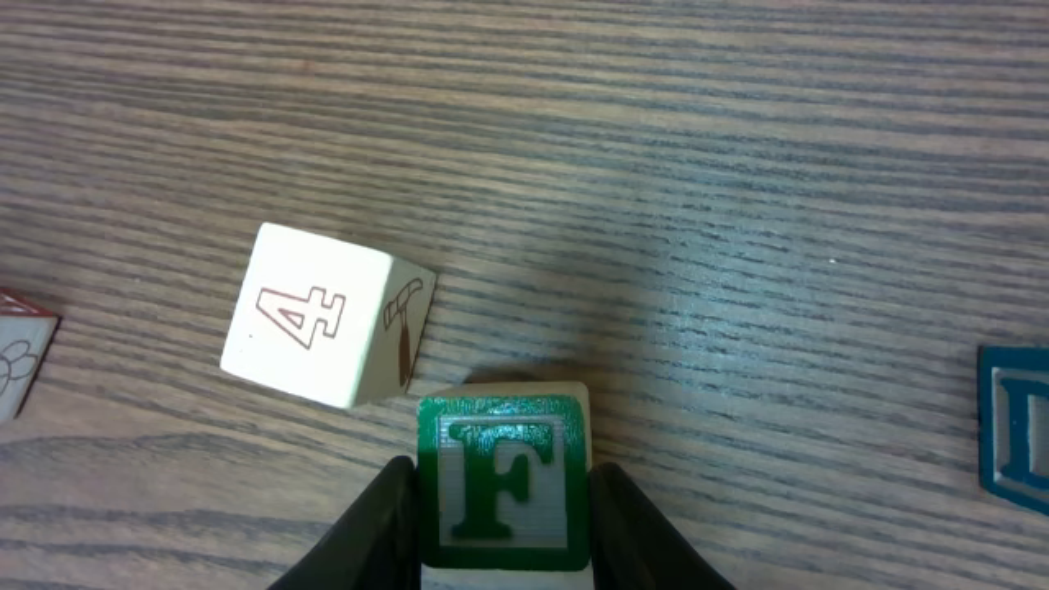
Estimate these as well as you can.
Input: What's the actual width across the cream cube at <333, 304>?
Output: 1.5 in
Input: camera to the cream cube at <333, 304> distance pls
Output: 4.0 in
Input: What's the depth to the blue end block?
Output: 4.0 in
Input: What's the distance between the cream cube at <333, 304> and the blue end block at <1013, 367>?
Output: 5.1 in
